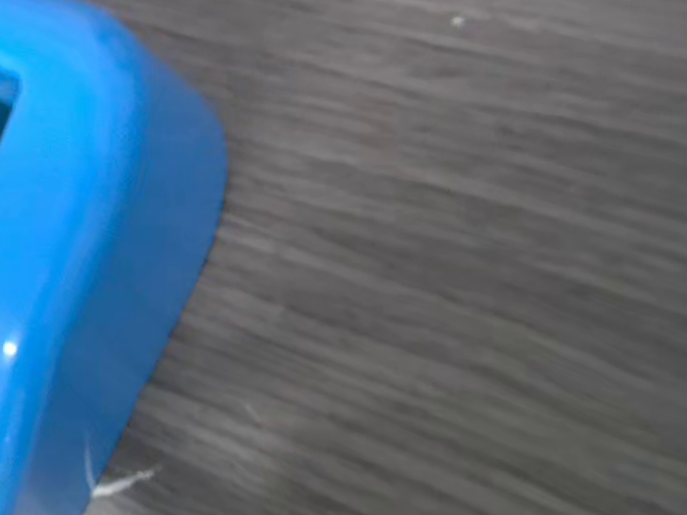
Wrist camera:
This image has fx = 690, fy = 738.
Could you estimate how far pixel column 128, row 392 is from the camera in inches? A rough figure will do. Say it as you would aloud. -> Four inches.
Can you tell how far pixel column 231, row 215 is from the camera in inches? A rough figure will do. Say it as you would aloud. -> Five inches.
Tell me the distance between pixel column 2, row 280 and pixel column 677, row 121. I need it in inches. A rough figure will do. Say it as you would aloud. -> Four inches.
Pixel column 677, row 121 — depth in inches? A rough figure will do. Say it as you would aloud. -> Five inches.
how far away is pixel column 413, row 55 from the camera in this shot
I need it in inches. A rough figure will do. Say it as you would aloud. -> Five inches.
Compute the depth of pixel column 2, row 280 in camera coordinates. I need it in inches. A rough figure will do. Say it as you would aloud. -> Three inches.
